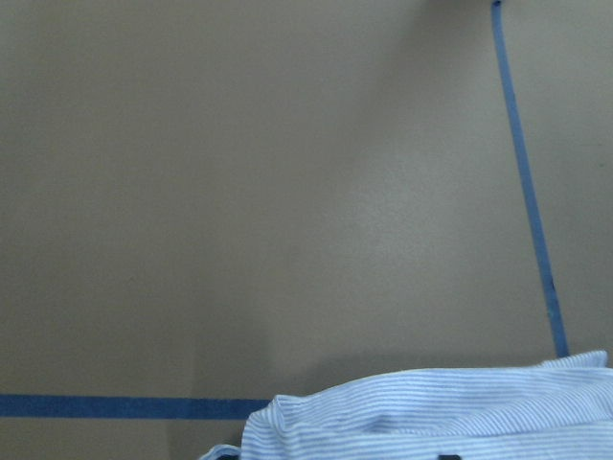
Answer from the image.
### the depth at pixel [355, 335]? Answer in inches. No need to be exact. Say it as you would aloud.
ten inches

### Let me check the distance from pixel [317, 350] to pixel [343, 150]. Answer in inches. No need to be exact. Say it as you would aloud.
five inches

### Report the depth value at pixel [264, 48]. Answer in inches. No need to be exact. Say it as you would aloud.
thirteen inches

### Looking at this photo, would you say pixel [317, 350] is nearer to the camera than pixel [520, 292]?
yep

### What's the z-distance of pixel [279, 88] from the camera? Answer in inches. No need to be exact. Say it as you would aloud.
twelve inches

### Pixel [343, 150] — depth? Answer in inches. No need to be exact. Say it as you would aloud.
twelve inches

### Distance of pixel [201, 97] from the lens? Answer in inches. No need to be exact. Say it as you would aloud.
eleven inches

